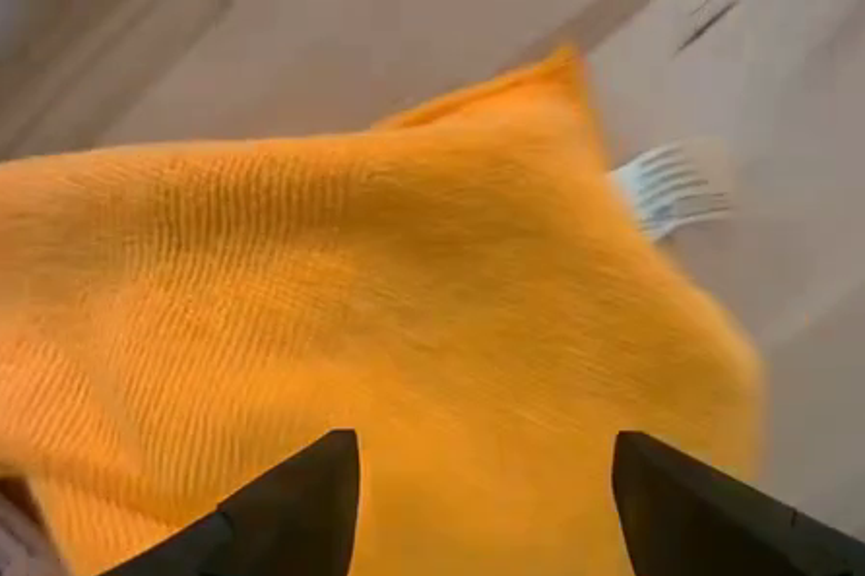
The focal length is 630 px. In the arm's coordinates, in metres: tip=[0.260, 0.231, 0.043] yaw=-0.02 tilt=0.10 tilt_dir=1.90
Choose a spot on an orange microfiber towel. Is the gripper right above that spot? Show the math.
Orange microfiber towel: at (394, 332)
Where the gripper would land: (485, 384)
Error right in the picture ~ -0.022 m
Error up in the picture ~ 0.013 m
Picture right, in the arm's axes = (cos(yaw), sin(yaw)) = (cos(-0.02), sin(-0.02)) = (1.000, -0.020)
Picture up, in the arm's axes = (-sin(yaw), cos(yaw)) = (0.020, 1.000)
Move = error right * picture right + error up * picture up = -0.022 * (1.000, -0.020) + 0.013 * (0.020, 1.000) = (-0.022, 0.013) m
New position = tip + move = (0.260, 0.231) + (-0.022, 0.013) = (0.238, 0.244) m
Distance to move = sqrt((-0.022)**2 + 0.013**2) = 0.026 m
Lined up (within 0.02 m)? 0.026 >= 0.02, so no
